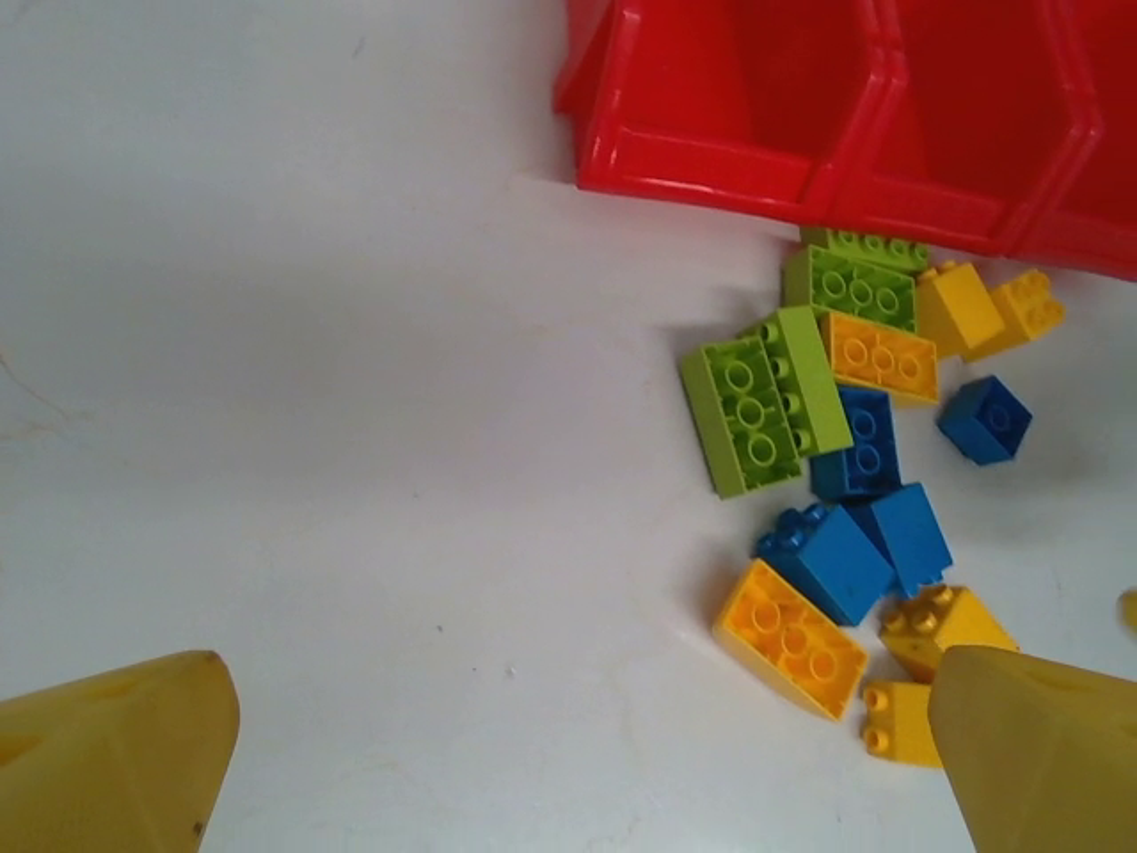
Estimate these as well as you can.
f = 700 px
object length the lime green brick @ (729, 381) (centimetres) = 6.2
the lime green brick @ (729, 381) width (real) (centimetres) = 3.7
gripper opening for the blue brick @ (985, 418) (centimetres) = 3.8
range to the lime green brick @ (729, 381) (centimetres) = 28.9
